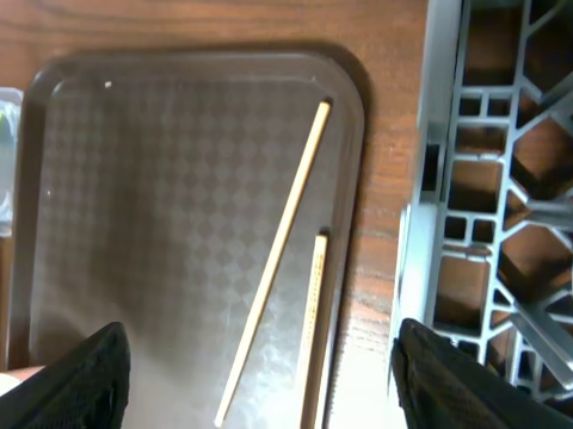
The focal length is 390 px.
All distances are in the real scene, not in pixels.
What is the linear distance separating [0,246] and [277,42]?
0.33m

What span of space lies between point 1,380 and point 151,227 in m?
0.19

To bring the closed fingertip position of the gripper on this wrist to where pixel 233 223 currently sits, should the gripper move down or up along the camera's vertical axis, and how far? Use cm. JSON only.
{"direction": "up", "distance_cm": 2.8}

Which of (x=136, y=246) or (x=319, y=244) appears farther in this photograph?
(x=136, y=246)

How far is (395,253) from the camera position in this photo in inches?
9.52

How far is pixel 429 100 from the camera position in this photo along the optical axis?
14.0 centimetres

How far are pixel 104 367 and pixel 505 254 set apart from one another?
21.3 centimetres

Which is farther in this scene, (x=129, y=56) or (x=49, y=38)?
(x=49, y=38)

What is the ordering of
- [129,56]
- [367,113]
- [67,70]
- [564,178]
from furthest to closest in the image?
[67,70]
[129,56]
[367,113]
[564,178]

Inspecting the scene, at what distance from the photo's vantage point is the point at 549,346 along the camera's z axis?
0.16 metres

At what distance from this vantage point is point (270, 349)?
0.888ft

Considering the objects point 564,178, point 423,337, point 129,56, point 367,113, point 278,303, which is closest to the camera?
point 423,337

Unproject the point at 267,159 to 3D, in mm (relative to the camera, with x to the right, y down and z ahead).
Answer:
(-13, -38, 267)

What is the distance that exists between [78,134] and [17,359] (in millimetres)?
224

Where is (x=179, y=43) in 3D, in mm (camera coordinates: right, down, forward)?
(-82, -132, 290)

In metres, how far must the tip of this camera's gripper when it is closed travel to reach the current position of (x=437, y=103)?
0.11

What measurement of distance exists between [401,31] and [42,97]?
304 mm

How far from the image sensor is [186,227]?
29.1cm

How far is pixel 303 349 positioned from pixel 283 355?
0.057ft

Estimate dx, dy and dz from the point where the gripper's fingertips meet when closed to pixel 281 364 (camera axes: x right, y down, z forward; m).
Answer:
(0.004, 0.069, 0.174)

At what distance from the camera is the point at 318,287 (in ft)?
0.83

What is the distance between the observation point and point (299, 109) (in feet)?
0.85

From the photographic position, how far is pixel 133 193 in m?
0.31

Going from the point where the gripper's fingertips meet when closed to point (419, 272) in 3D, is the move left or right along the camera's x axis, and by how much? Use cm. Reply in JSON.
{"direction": "right", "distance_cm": 5.6}

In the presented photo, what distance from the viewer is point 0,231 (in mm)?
360

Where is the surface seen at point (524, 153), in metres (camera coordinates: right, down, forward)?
(0.126, -0.033, 0.215)
